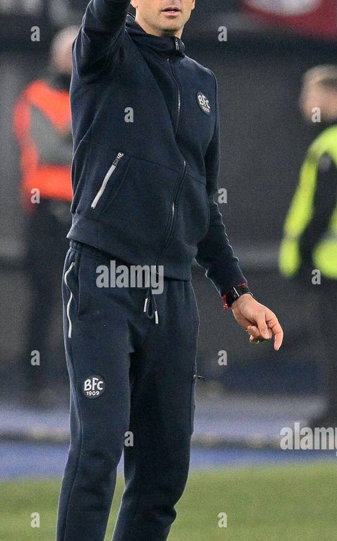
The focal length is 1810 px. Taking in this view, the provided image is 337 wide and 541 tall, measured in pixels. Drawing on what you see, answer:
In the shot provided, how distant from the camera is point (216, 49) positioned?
17.8 m

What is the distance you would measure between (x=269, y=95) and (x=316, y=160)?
4335mm

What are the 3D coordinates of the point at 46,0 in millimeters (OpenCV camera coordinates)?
(-1133, -2506, 16845)

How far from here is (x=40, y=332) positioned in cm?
1483

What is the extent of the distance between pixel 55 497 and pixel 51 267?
14.5 feet

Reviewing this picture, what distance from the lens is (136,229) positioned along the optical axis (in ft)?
17.6

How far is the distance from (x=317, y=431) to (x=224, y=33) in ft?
18.0

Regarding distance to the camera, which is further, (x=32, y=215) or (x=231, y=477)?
(x=32, y=215)

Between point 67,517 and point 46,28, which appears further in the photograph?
point 46,28

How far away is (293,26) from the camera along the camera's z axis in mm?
17753

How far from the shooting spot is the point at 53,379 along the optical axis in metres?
17.3

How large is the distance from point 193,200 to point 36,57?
40.3ft

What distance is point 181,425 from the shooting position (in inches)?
216

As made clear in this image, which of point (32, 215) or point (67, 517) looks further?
point (32, 215)

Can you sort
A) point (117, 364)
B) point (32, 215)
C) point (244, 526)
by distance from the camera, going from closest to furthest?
point (117, 364)
point (244, 526)
point (32, 215)

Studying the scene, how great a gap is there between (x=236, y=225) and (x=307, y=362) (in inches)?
61.2

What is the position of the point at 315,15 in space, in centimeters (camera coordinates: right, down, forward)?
(143, -248, 1768)

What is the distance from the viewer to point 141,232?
539 centimetres

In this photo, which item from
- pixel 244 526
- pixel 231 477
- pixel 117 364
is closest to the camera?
pixel 117 364

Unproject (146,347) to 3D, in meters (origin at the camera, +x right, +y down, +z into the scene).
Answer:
(-0.07, 0.23, 5.42)

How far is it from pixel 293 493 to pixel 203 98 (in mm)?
5953

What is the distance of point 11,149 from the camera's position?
1751 cm

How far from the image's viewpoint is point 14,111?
694 inches
